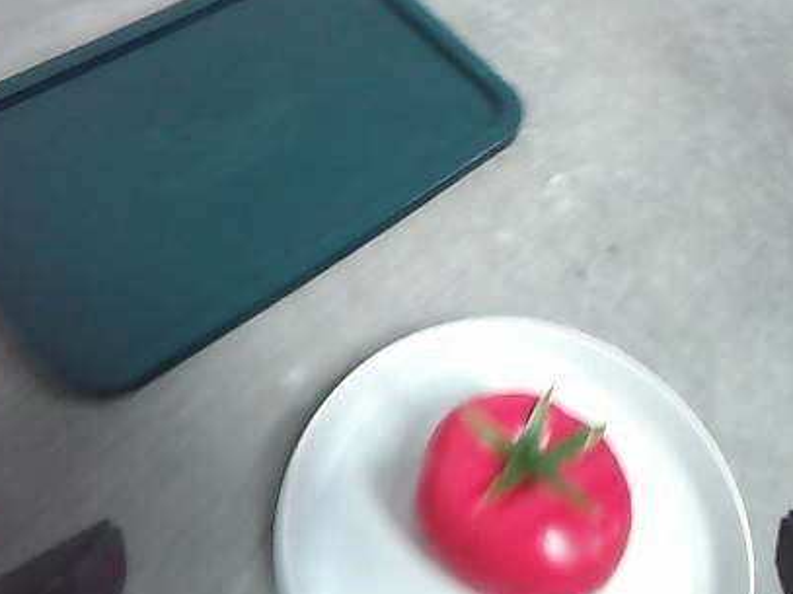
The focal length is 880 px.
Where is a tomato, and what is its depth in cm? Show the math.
Location: (525, 497)
Endpoints: (415, 504), (628, 497)
Size in the image = √((628 − 415)² + (504 − 497)²) = 213 px
Actual size ≈ 7.5 cm
Distance = focal length × actual size ÷ size in the image = 880 × 7.5 ÷ 213 = 31.0 cm
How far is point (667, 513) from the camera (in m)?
0.374
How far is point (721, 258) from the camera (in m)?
0.452
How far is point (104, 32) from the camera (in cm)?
44.8
